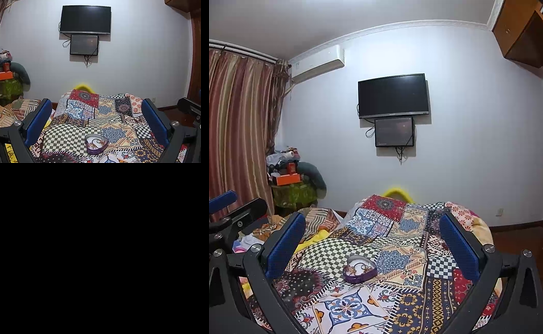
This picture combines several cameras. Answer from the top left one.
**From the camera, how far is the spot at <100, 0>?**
Around 140.1 cm.

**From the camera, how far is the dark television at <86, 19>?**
Around 139.6 cm.

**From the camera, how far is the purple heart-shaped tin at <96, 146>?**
Around 40.0 cm.

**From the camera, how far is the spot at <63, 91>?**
Around 168.5 cm.

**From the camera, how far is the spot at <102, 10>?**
Around 138.1 cm.

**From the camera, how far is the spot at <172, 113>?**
Around 178.4 cm.

